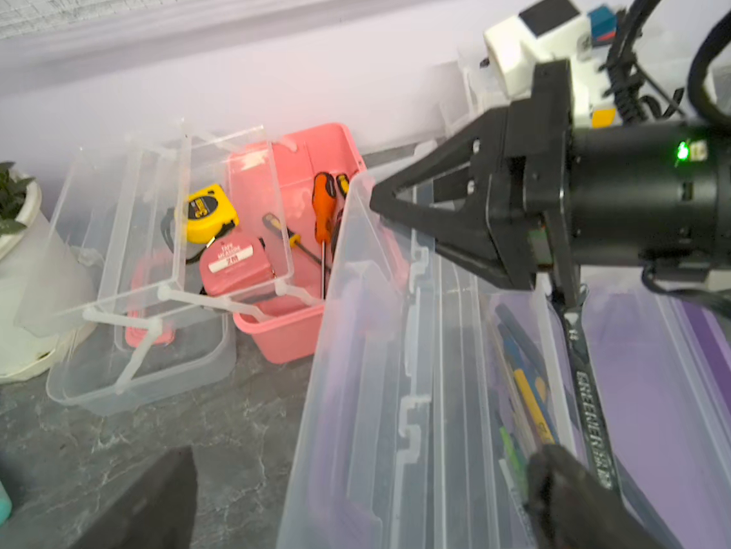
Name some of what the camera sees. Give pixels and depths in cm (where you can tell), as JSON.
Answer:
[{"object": "pink tape measure", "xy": [233, 269], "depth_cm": 37.8}, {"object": "orange screwdriver", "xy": [322, 206], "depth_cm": 51.9}, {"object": "clear lid", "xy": [366, 381]}, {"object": "yellow tape measure", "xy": [208, 206], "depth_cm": 42.7}, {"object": "long wrench", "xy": [590, 416]}]

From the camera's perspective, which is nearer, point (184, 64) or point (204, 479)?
point (204, 479)

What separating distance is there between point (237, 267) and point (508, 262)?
0.26 meters

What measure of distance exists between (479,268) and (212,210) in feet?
1.03

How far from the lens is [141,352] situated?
0.37 metres

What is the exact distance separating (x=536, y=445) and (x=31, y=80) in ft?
2.08

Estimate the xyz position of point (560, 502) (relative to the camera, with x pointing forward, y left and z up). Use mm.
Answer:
(89, -37, -40)

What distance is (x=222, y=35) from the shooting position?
0.51 meters

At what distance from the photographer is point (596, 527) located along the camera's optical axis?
0.253ft

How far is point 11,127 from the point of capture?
523mm

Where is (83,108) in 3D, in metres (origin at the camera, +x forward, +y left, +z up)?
(0.527, 0.360, 0.199)

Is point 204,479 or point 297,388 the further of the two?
point 297,388

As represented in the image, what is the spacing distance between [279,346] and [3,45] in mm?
461

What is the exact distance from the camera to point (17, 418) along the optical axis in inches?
16.85

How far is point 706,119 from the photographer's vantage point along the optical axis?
0.14 meters

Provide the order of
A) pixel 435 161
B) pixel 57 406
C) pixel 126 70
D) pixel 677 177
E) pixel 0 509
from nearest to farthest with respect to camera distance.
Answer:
pixel 677 177, pixel 435 161, pixel 0 509, pixel 57 406, pixel 126 70

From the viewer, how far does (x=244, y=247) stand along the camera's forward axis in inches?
15.43

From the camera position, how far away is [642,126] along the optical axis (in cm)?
15.9
